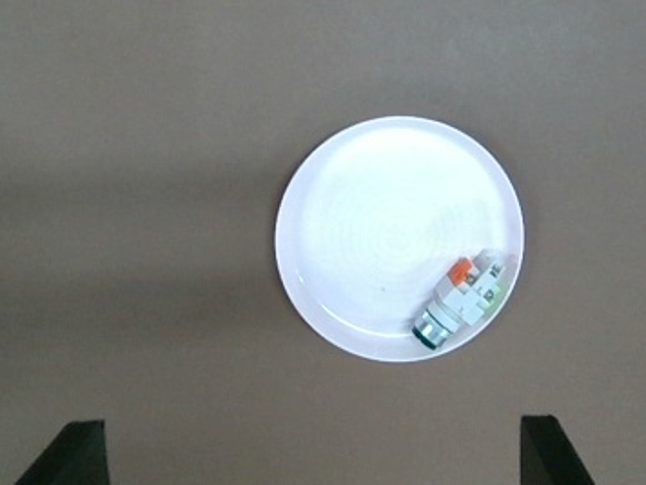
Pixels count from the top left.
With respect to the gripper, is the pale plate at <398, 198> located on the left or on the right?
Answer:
Right
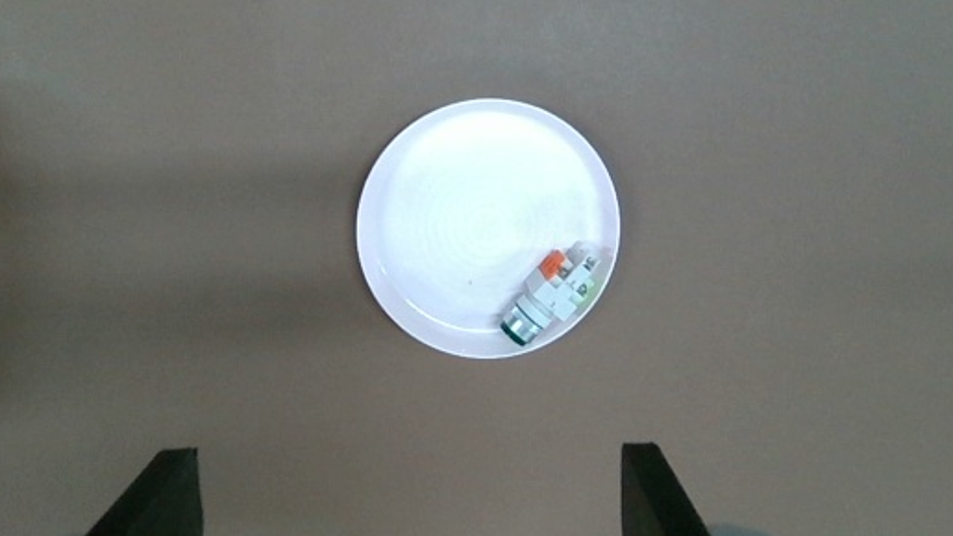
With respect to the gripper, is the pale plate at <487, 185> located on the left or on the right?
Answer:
Right
